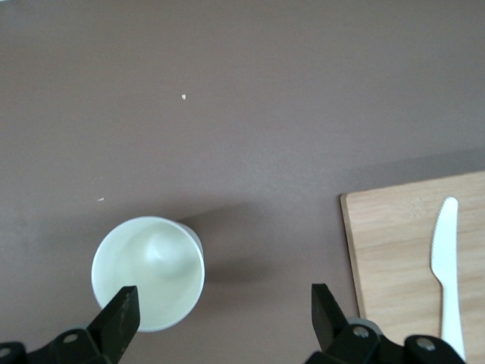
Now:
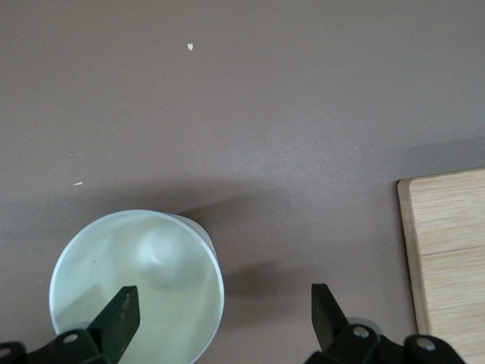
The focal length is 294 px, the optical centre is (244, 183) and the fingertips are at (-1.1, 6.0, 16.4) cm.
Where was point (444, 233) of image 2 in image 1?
[372, 232]
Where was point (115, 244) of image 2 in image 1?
[131, 242]
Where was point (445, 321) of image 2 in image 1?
[375, 298]
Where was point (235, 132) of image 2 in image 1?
[217, 159]
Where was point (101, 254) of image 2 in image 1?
[122, 249]
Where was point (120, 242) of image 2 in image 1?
[134, 241]
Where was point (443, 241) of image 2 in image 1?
[372, 238]
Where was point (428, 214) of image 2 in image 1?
[360, 219]
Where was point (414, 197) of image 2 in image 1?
[350, 206]
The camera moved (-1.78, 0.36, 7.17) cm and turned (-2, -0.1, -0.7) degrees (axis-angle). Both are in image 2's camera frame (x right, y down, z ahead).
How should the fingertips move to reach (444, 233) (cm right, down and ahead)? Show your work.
Match in image 1: (372, 232)
Lens distortion: small
Corrected for the turn = (372, 232) rotated by (2, 0.1, 0.7) degrees = (371, 223)
Shift in x = 371 − 444 = -73 px
Pixels from centre = 371 − 244 = 127 px
Depth = (focal length × move right − pixels from centre × move ahead) ÷ shift = (294 × (-1.78) − 127 × 7.17) ÷ (-73) = (-523.32 − 910.59) ÷ (-73) = -1433.91 ÷ (-73) = 19.6 cm
Right of the camera ≈ 13.5 cm
Down from the camera ≈ 3.4 cm
Offset = (right, down, depth) − fingertips = (13.5, 3.4, 19.6) − (-1.1, 6.0, 16.4) = (14.6, -2.6, 3.2) cm
Would the fingertips close on that exact spot? no
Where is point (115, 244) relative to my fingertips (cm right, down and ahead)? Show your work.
Match in image 1: (131, 242)
Lens distortion: small
Corrected for the turn = (131, 242) rotated by (2, 0.1, 0.7) degrees = (132, 230)
Shift in x = 132 − 115 = 17 px
Pixels from centre = 132 − 244 = -112 px
Depth = (focal length × move right − pixels from centre × move ahead) ÷ shift = (294 × (-1.78) − (-112) × 7.17) ÷ 17 = (-523.32 − (-803.04)) ÷ 17 = 279.72 ÷ 17 = 16.5 cm
Right of the camera = (x − centre x) × depth ÷ focal length = (115 − 244) × 16.5 ÷ 294 = -7.2 cm
Down from the camera = (y − centre y) × depth ÷ focal length = (244 − 183) × 16.5 ÷ 294 = 3.4 cm
Offset = (right, down, depth) − fingertips = (-7.2, 3.4, 16.5) − (-1.1, 6.0, 16.4) = (-6.1, -2.6, 0.1) cm
Would the fingertips close on that exact spot? no
